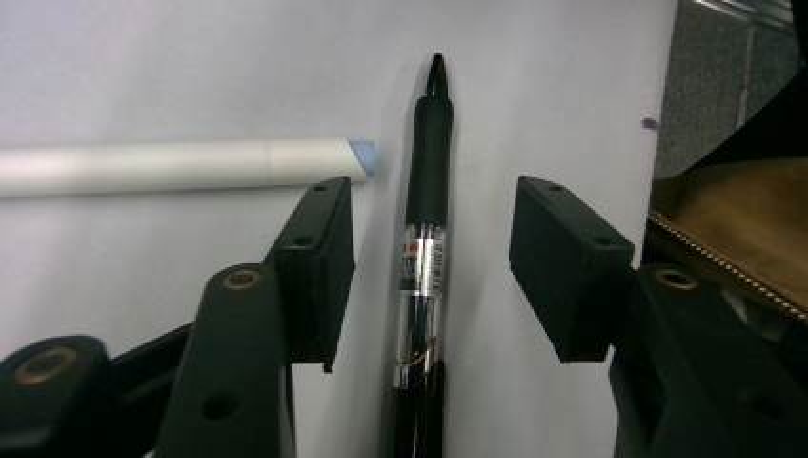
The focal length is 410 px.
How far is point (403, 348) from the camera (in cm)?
10.9
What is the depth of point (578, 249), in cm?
7.3
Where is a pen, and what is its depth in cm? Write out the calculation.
Location: (420, 376)
Edges: (401, 255), (445, 256)
Apparent size = sqrt((445 - 401)**2 + (256 - 255)**2) = 44 px
Real size ~ 1.2 cm
Depth = focal length * real size / apparent size = 410 * 1.2 / 44 = 11.2 cm
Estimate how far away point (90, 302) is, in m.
0.107
